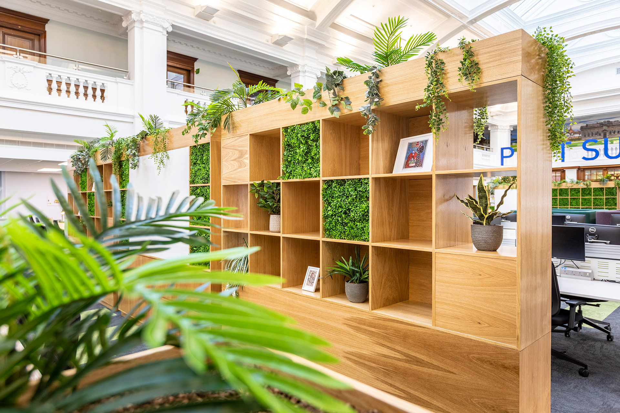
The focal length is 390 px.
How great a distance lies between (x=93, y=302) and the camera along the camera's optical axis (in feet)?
2.26

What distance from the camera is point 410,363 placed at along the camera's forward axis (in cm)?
233

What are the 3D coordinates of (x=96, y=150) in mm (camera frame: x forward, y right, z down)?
(6328, -3494, -911)

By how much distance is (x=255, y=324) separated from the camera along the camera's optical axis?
1.55 feet

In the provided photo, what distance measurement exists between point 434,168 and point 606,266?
2875mm

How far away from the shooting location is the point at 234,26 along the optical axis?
9422 millimetres

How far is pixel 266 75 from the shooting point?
12.1 meters

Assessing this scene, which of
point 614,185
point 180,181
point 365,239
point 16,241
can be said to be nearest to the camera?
point 16,241

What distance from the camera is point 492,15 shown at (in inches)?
400

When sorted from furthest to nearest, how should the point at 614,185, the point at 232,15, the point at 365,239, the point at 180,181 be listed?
the point at 614,185 → the point at 232,15 → the point at 180,181 → the point at 365,239

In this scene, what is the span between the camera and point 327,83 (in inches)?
105

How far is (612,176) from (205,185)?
1565 centimetres

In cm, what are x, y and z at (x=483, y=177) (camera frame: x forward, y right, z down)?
(229, 103, -17)

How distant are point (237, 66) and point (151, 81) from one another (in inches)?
149

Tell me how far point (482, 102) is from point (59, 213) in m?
15.2

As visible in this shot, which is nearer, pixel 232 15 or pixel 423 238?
pixel 423 238

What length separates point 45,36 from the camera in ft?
28.6

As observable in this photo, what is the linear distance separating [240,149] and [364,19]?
8315 millimetres

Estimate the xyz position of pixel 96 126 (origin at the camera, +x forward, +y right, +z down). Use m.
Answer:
(7.69, -4.24, -1.58)

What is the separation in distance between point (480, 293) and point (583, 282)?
237 centimetres

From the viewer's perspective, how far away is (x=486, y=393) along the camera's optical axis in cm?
203

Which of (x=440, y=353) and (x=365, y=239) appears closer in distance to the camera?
(x=440, y=353)

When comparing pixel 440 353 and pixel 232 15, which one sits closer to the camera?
pixel 440 353
